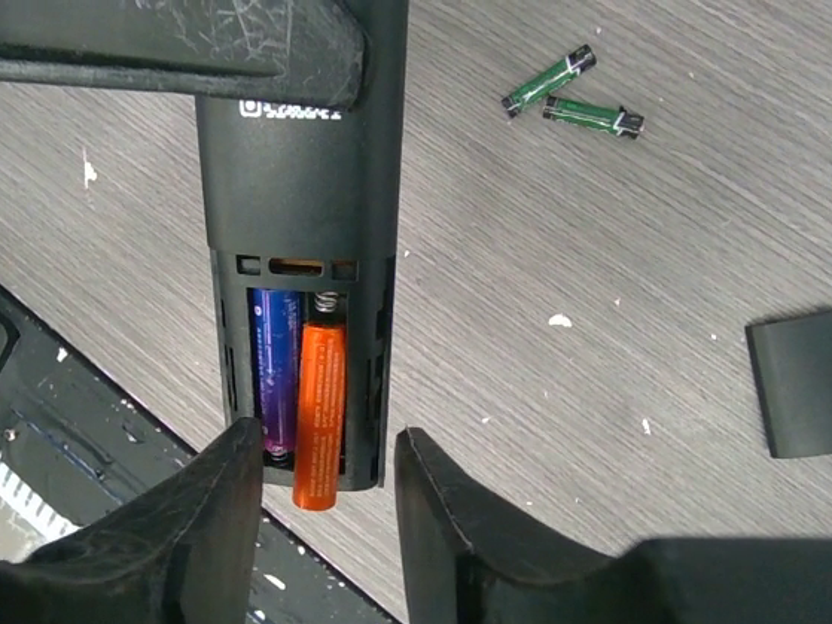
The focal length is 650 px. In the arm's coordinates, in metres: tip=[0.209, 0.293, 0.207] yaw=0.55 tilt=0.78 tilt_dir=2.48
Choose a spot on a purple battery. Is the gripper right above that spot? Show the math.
Purple battery: pixel (273, 358)
Spot straight below the gripper: (326, 432)
Gap right in the image ≈ -0.010 m
Gap up in the image ≈ 0.019 m
Image right, in the arm's axes = (cos(yaw), sin(yaw)) = (cos(0.55), sin(0.55)) = (0.853, 0.523)
Image up, in the arm's axes = (-sin(yaw), cos(yaw)) = (-0.523, 0.853)
Move = gap right * image right + gap up * image up = -0.010 * (0.853, 0.523) + 0.019 * (-0.523, 0.853) = (-0.018, 0.011) m
Target = tip + move = (0.209, 0.293) + (-0.018, 0.011) = (0.191, 0.304) m
Distance to move = sqrt((-0.018)^2 + 0.011^2) = 0.021 m
Lined up (within 0.02 m)? 0.021 >= 0.02, so no
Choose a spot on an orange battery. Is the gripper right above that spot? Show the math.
Orange battery: pixel (322, 411)
Spot straight below the gripper: (326, 432)
Gap right in the image ≈ 0.001 m
Gap up in the image ≈ 0.007 m
Image right, in the arm's axes = (cos(yaw), sin(yaw)) = (cos(0.55), sin(0.55)) = (0.853, 0.523)
Image up, in the arm's axes = (-sin(yaw), cos(yaw)) = (-0.523, 0.853)
Move = gap right * image right + gap up * image up = 0.001 * (0.853, 0.523) + 0.007 * (-0.523, 0.853) = (-0.003, 0.006) m
Target = tip + move = (0.209, 0.293) + (-0.003, 0.006) = (0.206, 0.299) m
Distance to move = sqrt((-0.003)^2 + 0.006^2) = 0.007 m
Lined up (within 0.02 m)? 0.007 < 0.02, so yes
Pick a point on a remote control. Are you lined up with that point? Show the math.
Remote control: pixel (301, 164)
Spot straight below the gripper: (326, 432)
Gap right in the image ≈ 0.002 m
Gap up in the image ≈ 0.057 m
Image right, in the arm's axes = (cos(yaw), sin(yaw)) = (cos(0.55), sin(0.55)) = (0.853, 0.523)
Image up, in the arm's axes = (-sin(yaw), cos(yaw)) = (-0.523, 0.853)
Move = gap right * image right + gap up * image up = 0.002 * (0.853, 0.523) + 0.057 * (-0.523, 0.853) = (-0.028, 0.050) m
Target = tip + move = (0.209, 0.293) + (-0.028, 0.050) = (0.181, 0.343) m
Distance to move = sqrt((-0.028)^2 + 0.050^2) = 0.057 m
Lined up (within 0.02 m)? 0.057 >= 0.02, so no
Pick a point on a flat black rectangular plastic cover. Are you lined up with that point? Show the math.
Flat black rectangular plastic cover: pixel (810, 381)
Spot straight below the gripper: (326, 432)
Gap right in the image ≈ 0.156 m
Gap up in the image ≈ -0.013 m (as if seen from straight overhead; perspective puts the point's pixel above the landing spot)
Image right, in the arm's axes = (cos(yaw), sin(yaw)) = (cos(0.55), sin(0.55)) = (0.853, 0.523)
Image up, in the arm's axes = (-sin(yaw), cos(yaw)) = (-0.523, 0.853)
Move = gap right * image right + gap up * image up = 0.156 * (0.853, 0.523) + (-0.013) * (-0.523, 0.853) = (0.140, 0.070) m
Target = tip + move = (0.209, 0.293) + (0.140, 0.070) = (0.349, 0.363) m
Distance to move = sqrt(0.140^2 + 0.070^2) = 0.157 m
Lined up (within 0.02 m)? 0.157 >= 0.02, so no
